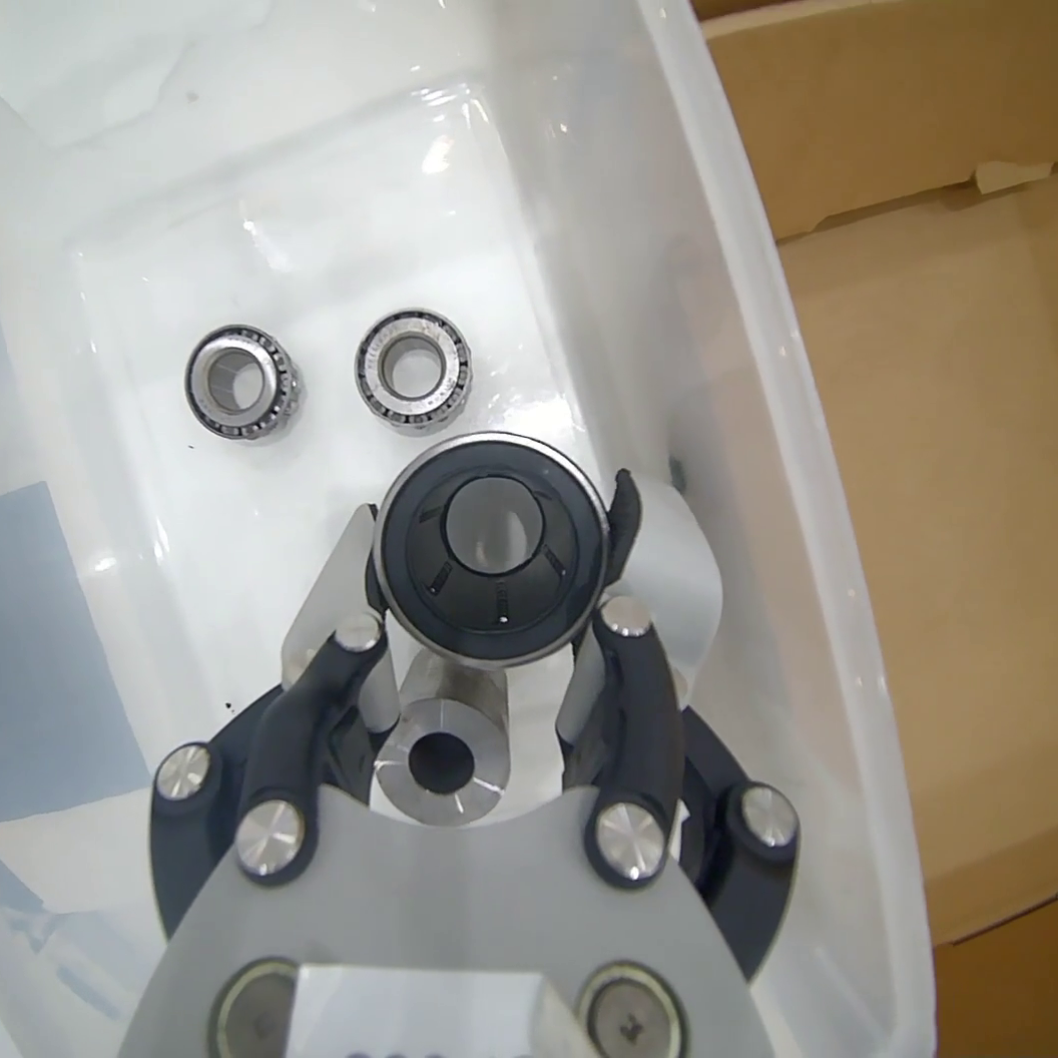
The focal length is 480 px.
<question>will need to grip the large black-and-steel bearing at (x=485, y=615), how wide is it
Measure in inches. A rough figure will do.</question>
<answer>A grasp on the large black-and-steel bearing at (x=485, y=615) requires a jaw opening of about 2 inches.</answer>
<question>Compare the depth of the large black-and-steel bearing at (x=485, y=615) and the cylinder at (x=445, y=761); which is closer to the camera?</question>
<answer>In this photo, of the large black-and-steel bearing at (x=485, y=615) and the cylinder at (x=445, y=761), the one closer to the camera is the large black-and-steel bearing.</answer>
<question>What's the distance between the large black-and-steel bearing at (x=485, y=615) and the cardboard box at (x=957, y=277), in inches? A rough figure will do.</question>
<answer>Straight-line distance, the large black-and-steel bearing at (x=485, y=615) to the cardboard box at (x=957, y=277): 8 inches.</answer>
